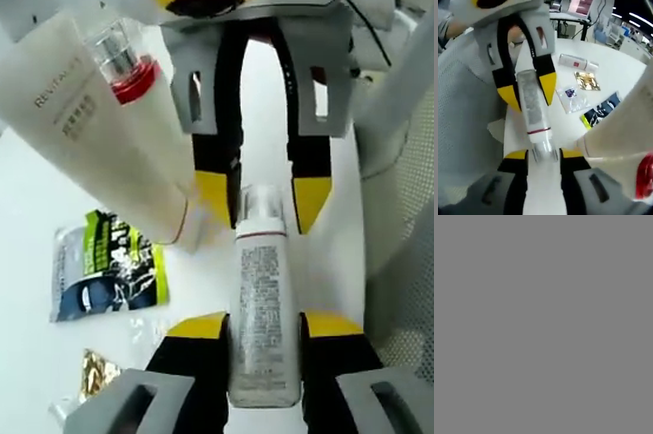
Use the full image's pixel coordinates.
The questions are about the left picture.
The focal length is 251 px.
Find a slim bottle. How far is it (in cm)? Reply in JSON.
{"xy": [263, 311], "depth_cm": 9.8}
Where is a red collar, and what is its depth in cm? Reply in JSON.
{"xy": [133, 85], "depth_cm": 11.4}
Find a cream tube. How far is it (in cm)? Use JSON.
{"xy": [96, 111], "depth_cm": 9.0}
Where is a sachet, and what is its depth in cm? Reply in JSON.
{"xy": [108, 266], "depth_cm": 20.2}
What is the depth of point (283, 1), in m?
0.065
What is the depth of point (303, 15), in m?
0.080
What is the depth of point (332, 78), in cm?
9.5
